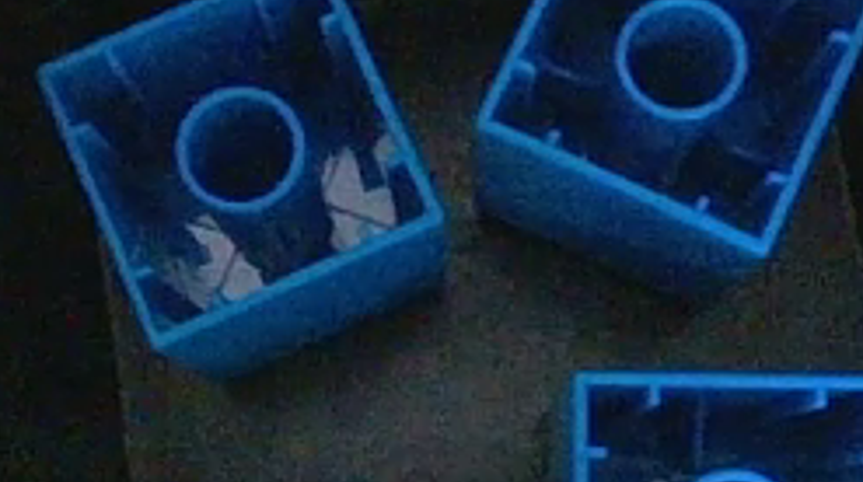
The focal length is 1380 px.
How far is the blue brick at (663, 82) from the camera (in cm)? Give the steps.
Real size: about 3.1 cm
Endpoints: (526, 23), (815, 148)
Size in the image = sqrt((815 - 526)^2 + (148 - 23)^2) = 315 px
Depth = focal length * real size / size in the image = 1380 * 3.1 / 315 = 13.6 cm
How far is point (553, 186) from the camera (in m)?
0.14
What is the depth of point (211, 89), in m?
0.15
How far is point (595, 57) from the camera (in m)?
0.15
